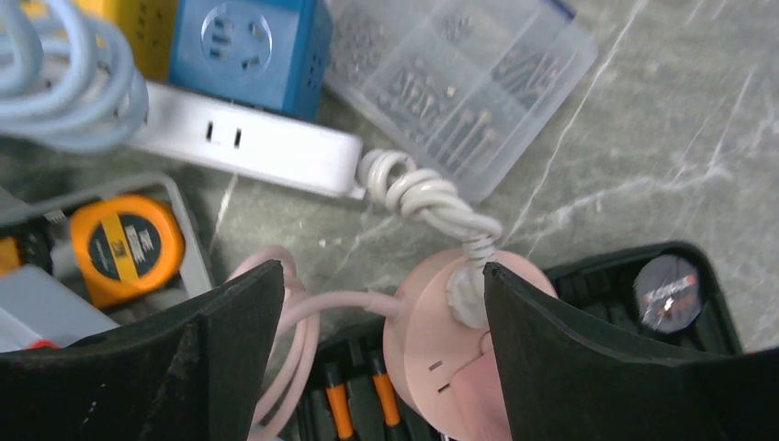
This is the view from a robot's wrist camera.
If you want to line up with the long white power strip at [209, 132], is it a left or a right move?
Left.
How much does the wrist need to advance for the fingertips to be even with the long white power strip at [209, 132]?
2.5in.
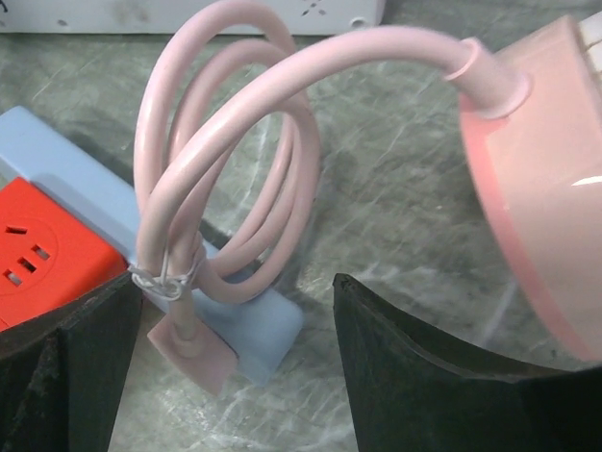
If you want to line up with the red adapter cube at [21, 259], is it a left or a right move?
Left.
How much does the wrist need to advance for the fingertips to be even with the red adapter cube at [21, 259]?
0.4in.
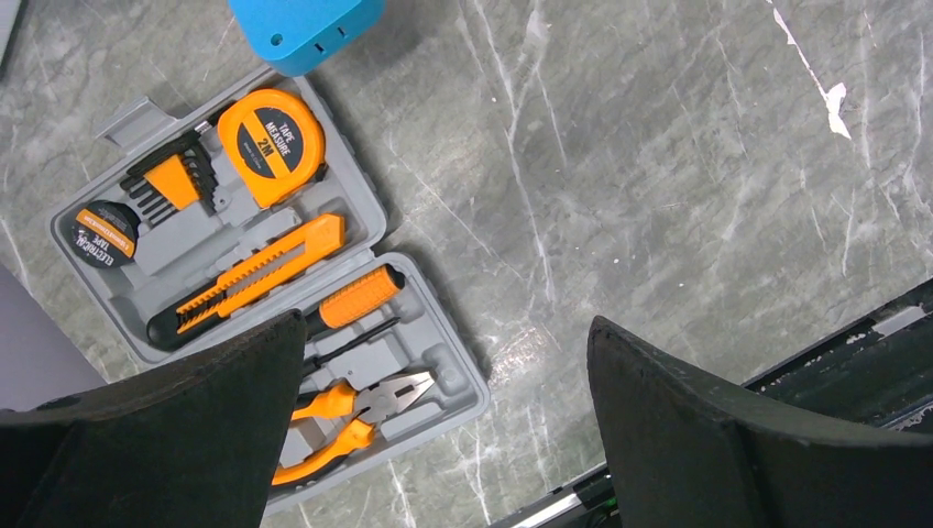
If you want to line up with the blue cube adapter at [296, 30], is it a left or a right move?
Left.
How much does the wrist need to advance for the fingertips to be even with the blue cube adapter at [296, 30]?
5.1in.
